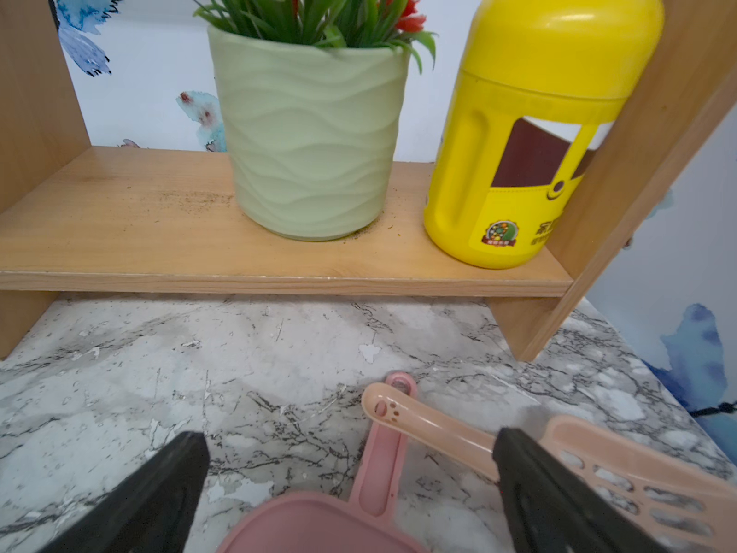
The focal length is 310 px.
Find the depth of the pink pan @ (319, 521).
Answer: About 14.6 cm
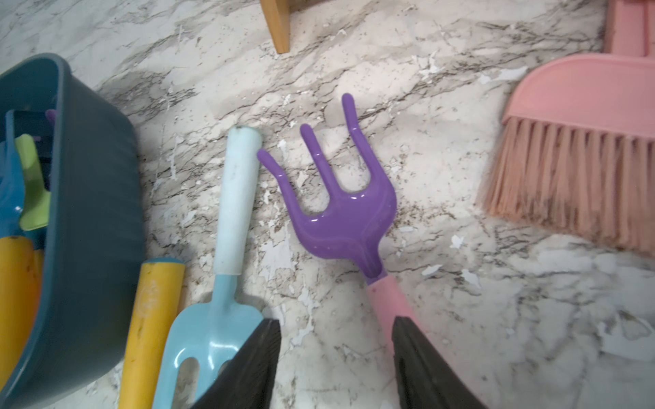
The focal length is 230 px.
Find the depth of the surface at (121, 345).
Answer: About 15.2 cm
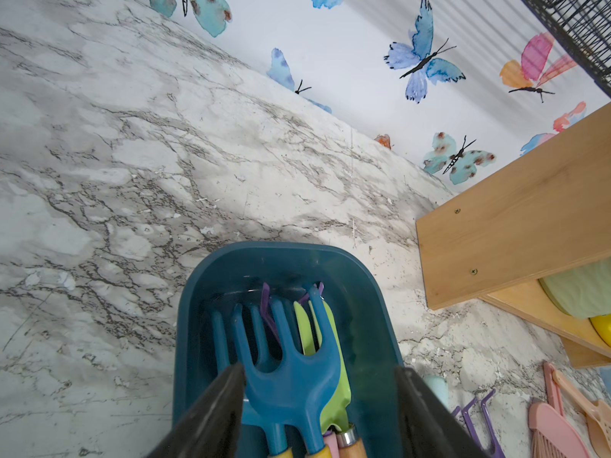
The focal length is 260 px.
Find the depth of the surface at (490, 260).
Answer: About 30.0 cm
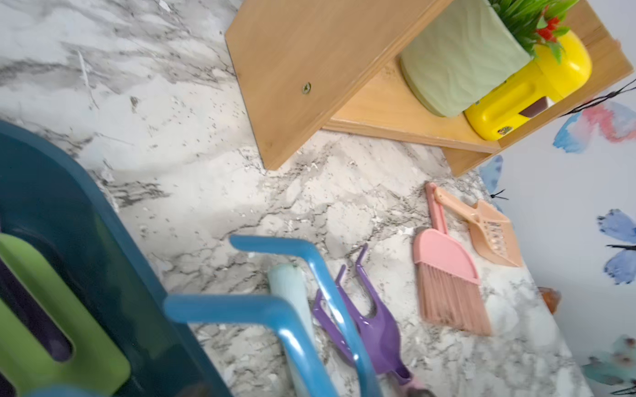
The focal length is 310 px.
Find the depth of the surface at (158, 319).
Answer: About 12.4 cm
